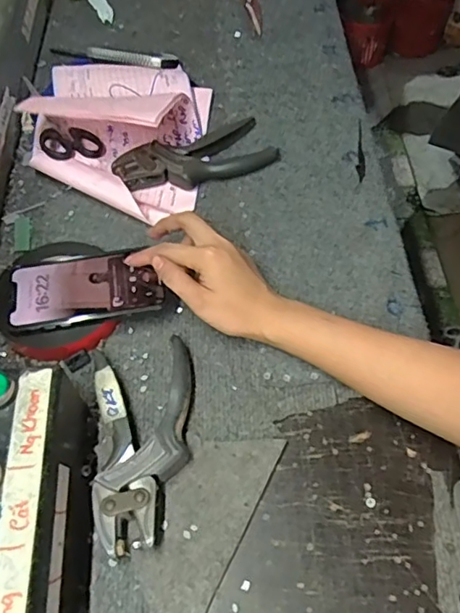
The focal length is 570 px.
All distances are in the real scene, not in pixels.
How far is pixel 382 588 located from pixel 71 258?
0.377m

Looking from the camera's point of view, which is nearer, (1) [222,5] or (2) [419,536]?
(2) [419,536]

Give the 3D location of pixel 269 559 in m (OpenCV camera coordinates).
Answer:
(0.029, 0.184, 0.421)

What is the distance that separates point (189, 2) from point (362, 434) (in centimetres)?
63.0

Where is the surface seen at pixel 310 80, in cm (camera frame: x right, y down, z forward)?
(9.9, -27.7, 69.1)

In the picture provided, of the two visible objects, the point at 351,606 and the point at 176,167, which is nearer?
the point at 351,606

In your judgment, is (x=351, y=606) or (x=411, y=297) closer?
(x=351, y=606)

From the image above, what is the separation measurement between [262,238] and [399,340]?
0.608 ft

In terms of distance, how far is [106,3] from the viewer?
0.779m

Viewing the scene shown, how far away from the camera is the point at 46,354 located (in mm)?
505

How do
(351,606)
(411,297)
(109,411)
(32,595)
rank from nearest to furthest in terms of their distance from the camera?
(32,595) → (351,606) → (109,411) → (411,297)

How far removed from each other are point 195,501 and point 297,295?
20.6cm

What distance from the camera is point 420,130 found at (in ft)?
6.220

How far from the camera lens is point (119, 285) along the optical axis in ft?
1.682

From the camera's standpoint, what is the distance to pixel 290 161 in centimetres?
63.0

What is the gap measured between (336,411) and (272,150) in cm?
29.9

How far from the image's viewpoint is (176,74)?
66.9cm

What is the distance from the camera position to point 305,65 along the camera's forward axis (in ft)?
2.307

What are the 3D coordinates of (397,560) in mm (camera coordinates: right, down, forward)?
(120, 183, 416)

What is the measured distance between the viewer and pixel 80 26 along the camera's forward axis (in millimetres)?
765

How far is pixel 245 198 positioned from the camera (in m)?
0.601

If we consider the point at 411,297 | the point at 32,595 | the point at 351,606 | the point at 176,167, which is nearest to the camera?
the point at 32,595

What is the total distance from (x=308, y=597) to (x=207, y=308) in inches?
8.97
